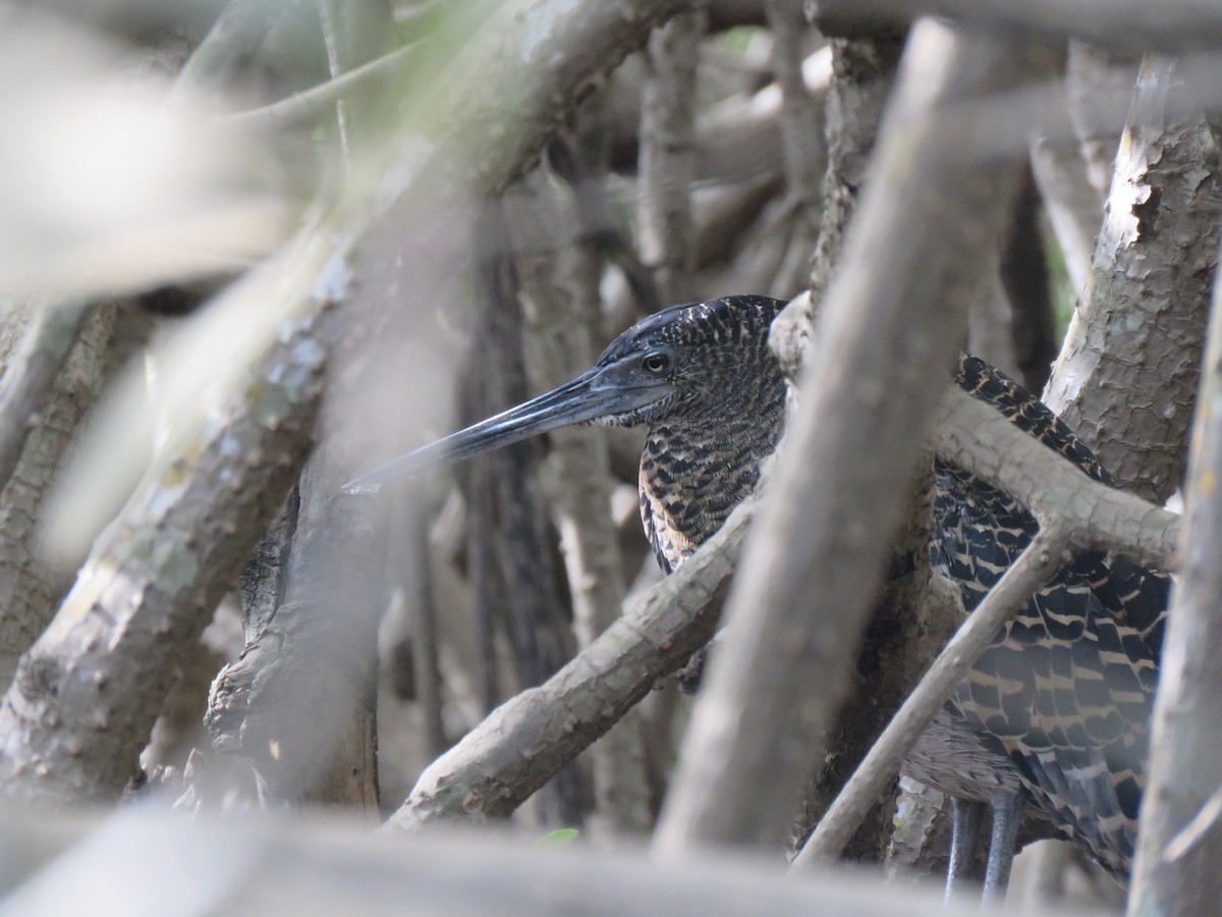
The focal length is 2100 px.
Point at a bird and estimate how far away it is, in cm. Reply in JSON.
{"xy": [1035, 661], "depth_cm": 80.4}
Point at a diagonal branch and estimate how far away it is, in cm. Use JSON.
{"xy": [580, 693], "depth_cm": 69.1}
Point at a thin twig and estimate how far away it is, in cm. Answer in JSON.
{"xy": [934, 693], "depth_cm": 58.8}
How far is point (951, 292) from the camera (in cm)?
44.3
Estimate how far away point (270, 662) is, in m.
0.683
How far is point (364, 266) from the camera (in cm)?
57.1
